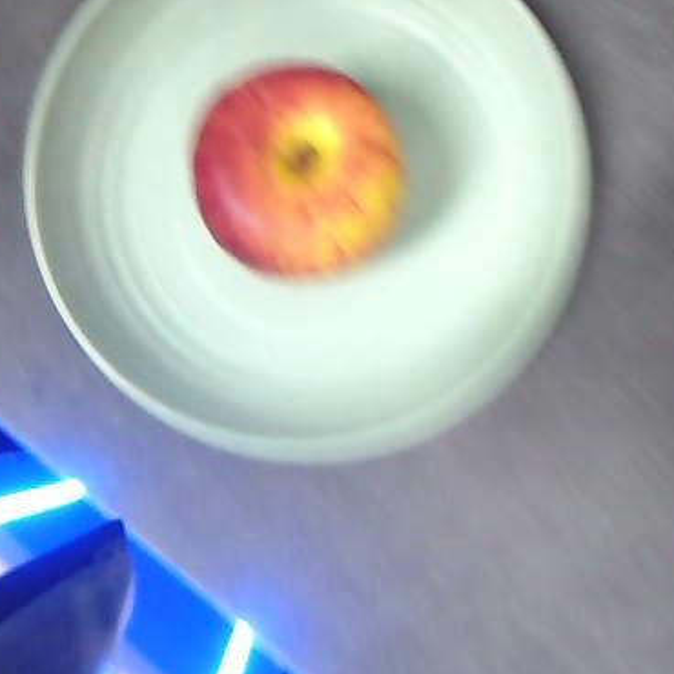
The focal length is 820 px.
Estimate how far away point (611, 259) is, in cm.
32.4
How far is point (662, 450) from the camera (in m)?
0.331
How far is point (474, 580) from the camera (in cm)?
33.6
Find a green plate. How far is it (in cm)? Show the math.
Pixel: (350, 365)
Edge pixels: (26, 206), (587, 206)
Size in the image = 587 - 26 = 561 px
Physical size ~ 20.1 cm
Depth = focal length * physical size / size in the image = 820 * 20.1 / 561 = 29.4 cm
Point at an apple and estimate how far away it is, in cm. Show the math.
Pixel: (297, 152)
Edge pixels: (195, 176), (401, 163)
Size in the image = sqrt((401 - 195)**2 + (176 - 163)**2) = 206 px
Physical size ~ 6.4 cm
Depth = focal length * physical size / size in the image = 820 * 6.4 / 206 = 25.5 cm
